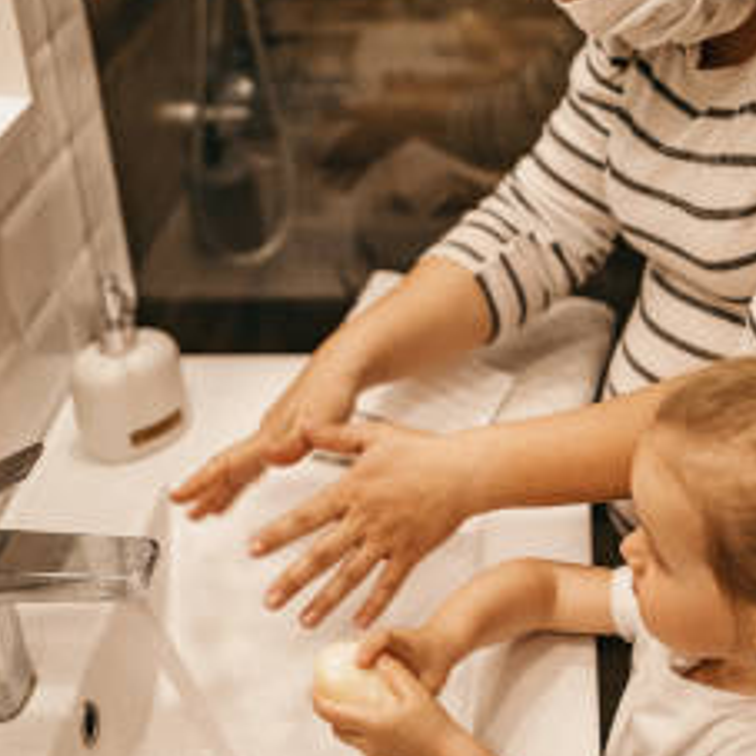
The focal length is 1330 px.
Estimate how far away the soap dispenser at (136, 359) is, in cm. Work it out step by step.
Opposite edges: (110, 277), (138, 459)
True size ~ 16.1 cm
Apparent size = sqrt((138 - 110)**2 + (459 - 277)**2) = 184 px
Depth = focal length * true size / apparent size = 1330 * 16.1 / 184 = 116.4 cm
